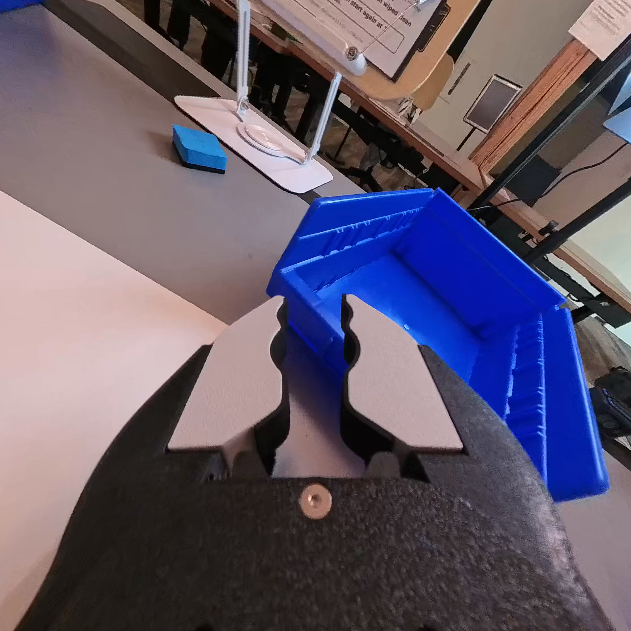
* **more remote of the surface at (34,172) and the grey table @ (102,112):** the grey table @ (102,112)
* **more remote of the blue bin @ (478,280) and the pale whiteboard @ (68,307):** the blue bin
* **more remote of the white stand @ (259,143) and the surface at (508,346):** the white stand @ (259,143)
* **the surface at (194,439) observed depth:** 6.4 centimeters
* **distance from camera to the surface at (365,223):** 24.3 centimeters
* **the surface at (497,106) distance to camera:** 207.6 centimeters
